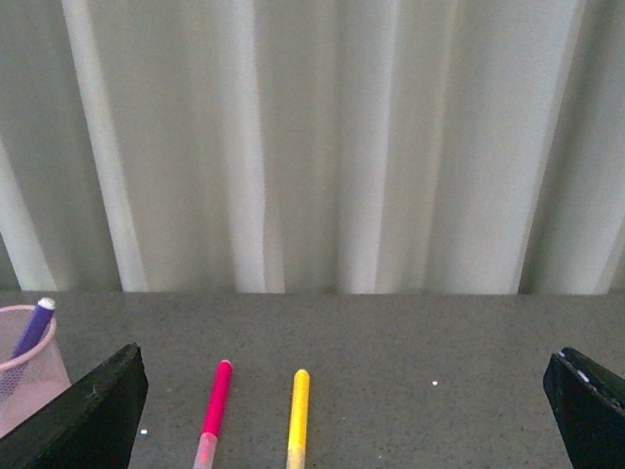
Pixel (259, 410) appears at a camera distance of 46.4 cm.
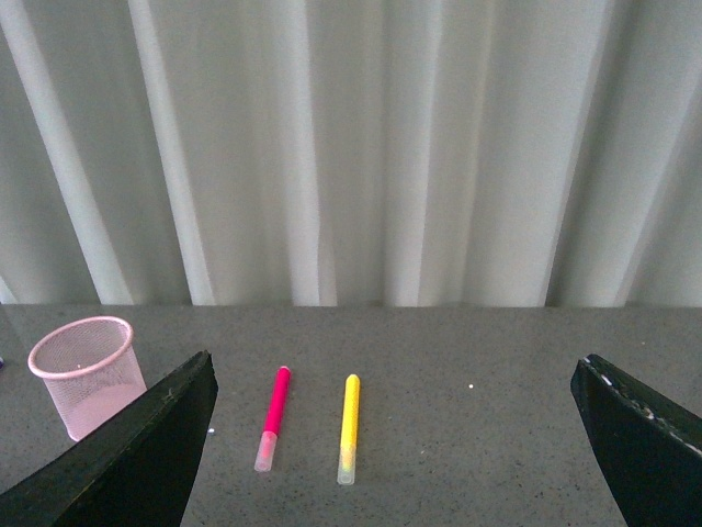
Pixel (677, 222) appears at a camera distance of 60.7 cm.
